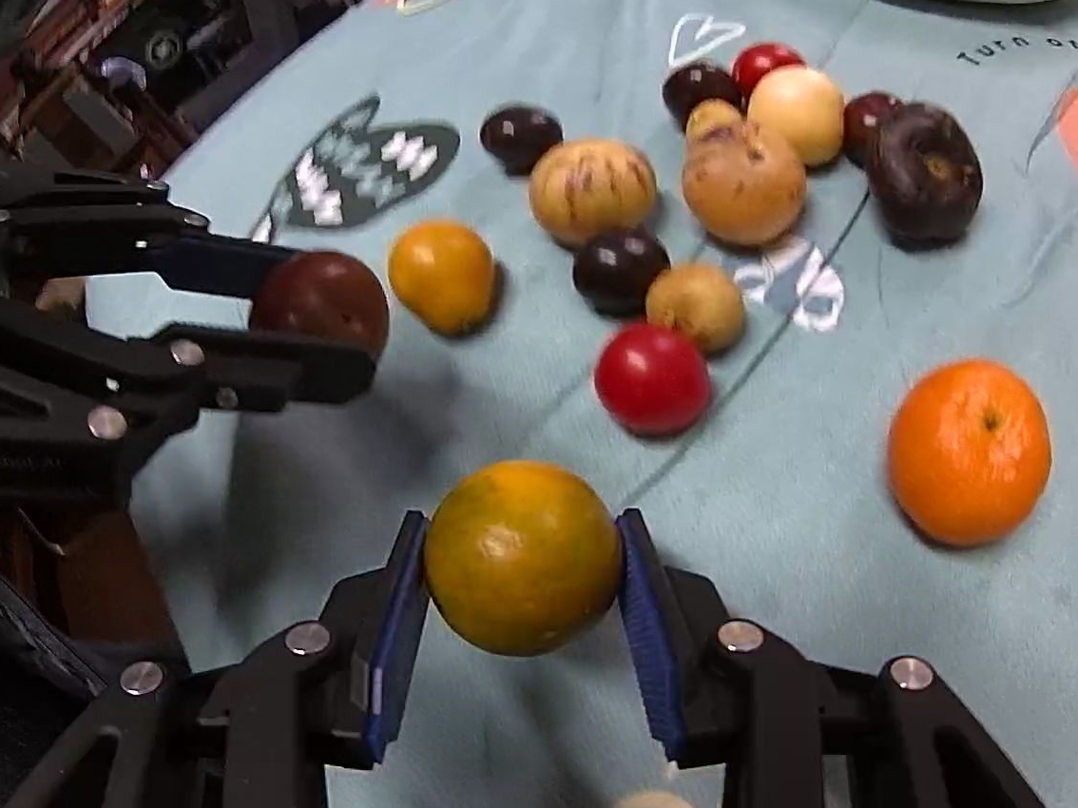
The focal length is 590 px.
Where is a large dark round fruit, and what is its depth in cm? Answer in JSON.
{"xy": [616, 266], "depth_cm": 17.4}
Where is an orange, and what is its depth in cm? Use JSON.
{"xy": [970, 447], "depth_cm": 10.0}
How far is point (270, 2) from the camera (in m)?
1.634
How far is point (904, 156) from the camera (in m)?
0.151
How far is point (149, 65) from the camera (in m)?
2.899
